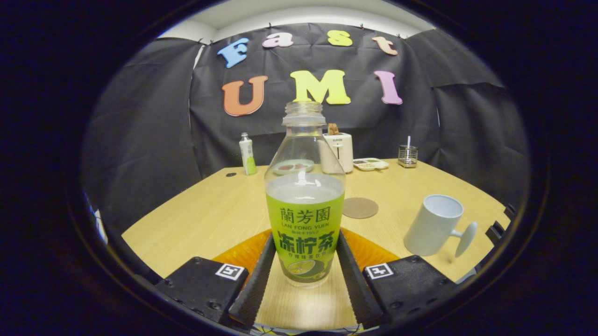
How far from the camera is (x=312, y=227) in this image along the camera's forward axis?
0.091 m

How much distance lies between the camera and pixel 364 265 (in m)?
0.071

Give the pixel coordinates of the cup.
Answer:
(434, 225)

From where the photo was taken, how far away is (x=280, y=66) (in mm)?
734

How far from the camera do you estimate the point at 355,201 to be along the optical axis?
1.132 feet

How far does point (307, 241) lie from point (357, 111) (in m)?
0.877

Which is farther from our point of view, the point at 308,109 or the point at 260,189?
the point at 260,189

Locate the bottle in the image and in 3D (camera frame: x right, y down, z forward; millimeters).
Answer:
[305, 196], at (1, 17, 87)

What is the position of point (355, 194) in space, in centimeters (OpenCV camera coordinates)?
(14.2, 7.1, 38.5)

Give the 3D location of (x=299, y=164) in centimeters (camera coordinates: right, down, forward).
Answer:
(-0.3, -0.5, 9.3)

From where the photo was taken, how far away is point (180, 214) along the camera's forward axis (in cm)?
30.2

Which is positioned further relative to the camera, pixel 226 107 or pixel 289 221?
pixel 226 107

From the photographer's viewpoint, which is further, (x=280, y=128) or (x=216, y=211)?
(x=280, y=128)

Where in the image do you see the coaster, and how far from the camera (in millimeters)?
[360,207], 311 millimeters

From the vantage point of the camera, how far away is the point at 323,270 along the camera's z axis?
109 millimetres

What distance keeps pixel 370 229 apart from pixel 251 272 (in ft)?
0.757

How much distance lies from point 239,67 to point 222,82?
0.176m

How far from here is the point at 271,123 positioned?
82.9 centimetres

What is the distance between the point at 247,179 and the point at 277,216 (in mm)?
571

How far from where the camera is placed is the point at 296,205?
0.087 meters
